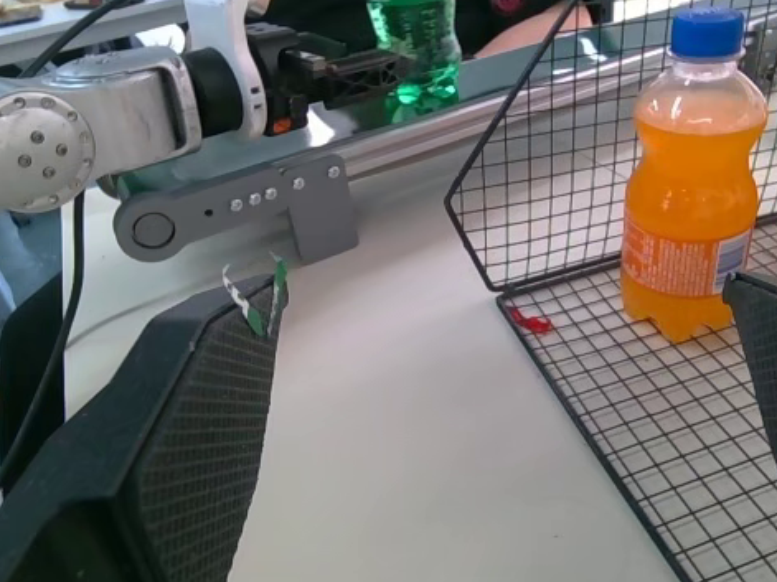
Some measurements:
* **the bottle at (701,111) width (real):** 5.2 centimeters
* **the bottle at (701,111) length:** 15.9 centimeters
